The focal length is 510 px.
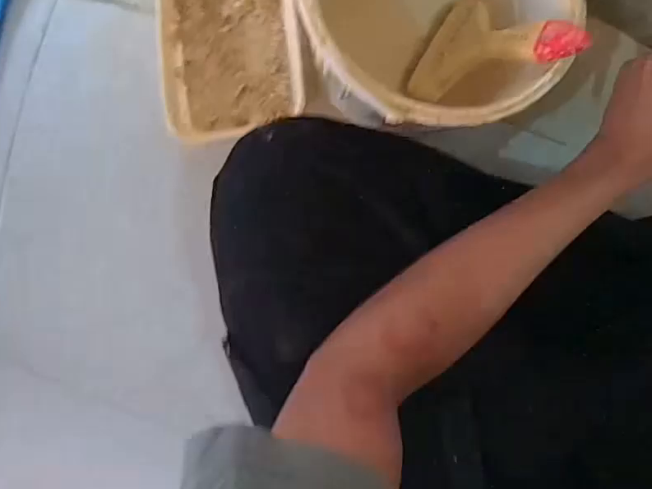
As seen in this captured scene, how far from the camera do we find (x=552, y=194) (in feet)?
1.06

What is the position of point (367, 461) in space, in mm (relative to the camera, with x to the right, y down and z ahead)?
(17, 102, 221)

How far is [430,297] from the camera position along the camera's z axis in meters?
0.30

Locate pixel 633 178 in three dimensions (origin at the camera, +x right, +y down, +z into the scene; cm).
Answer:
(20.9, -4.3, 29.9)

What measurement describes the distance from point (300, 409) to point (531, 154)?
0.33 metres

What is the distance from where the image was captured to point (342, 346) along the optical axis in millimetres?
293

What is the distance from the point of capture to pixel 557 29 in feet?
0.89

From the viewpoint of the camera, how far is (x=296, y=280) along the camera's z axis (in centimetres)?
32.4

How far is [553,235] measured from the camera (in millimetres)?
316

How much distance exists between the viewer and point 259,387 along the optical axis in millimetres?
348

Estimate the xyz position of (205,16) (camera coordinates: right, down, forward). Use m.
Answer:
(-0.116, -0.204, 0.421)

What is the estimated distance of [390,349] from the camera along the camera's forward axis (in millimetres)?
279

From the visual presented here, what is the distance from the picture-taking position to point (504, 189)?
335 mm
